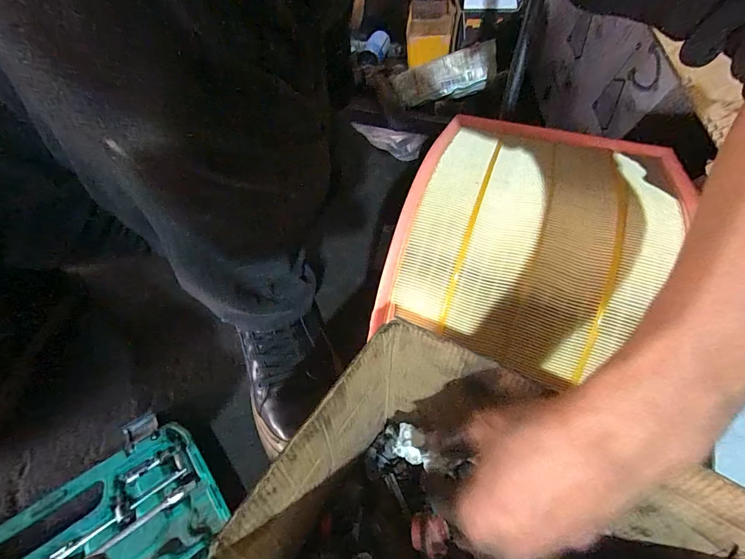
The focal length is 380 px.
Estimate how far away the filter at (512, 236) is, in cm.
38.3
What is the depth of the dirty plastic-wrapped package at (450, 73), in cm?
68.4
